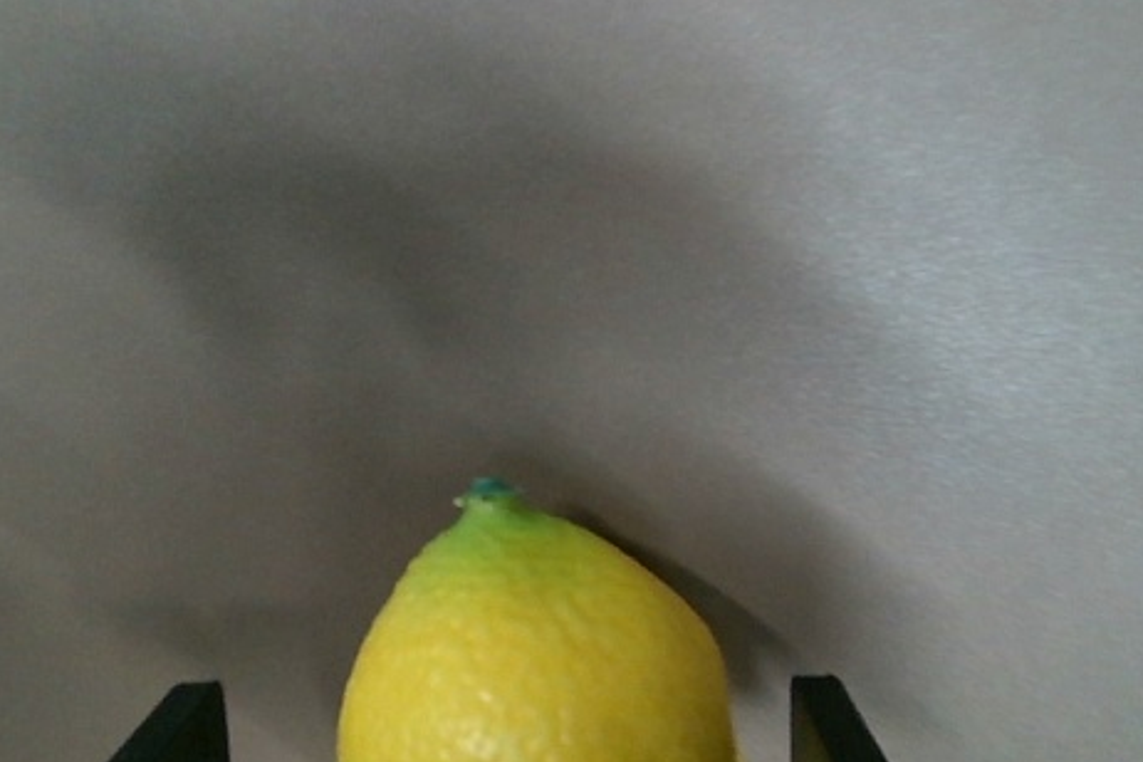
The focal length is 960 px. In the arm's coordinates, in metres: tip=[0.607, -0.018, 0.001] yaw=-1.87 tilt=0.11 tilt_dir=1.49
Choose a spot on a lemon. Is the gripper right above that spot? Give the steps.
Lemon: at (533, 736)
Going straight down, the gripper lands at: (512, 691)
Offset right in the image ≈ 0.011 m
Offset up in the image ≈ 0.017 m (measured parallel to the ground, though from here the point appears below the landing spot)
Image right, in the arm's axes = (cos(yaw), sin(yaw)) = (cos(-1.87), sin(-1.87)) = (-0.295, -0.956)
Image up, in the arm's axes = (-sin(yaw), cos(yaw)) = (0.956, -0.295)
Move = offset right × image right + offset up × image up = 0.011 × (-0.295, -0.956) + 0.017 × (0.956, -0.295) = (0.013, -0.016) m
Target = tip + move = (0.607, -0.018) + (0.013, -0.016) = (0.620, -0.034) m
Length of the move = √(0.013² + (-0.016)²) = 0.021 m
Lined up (within 0.02 m)? 0.021 ≥ 0.02, so no
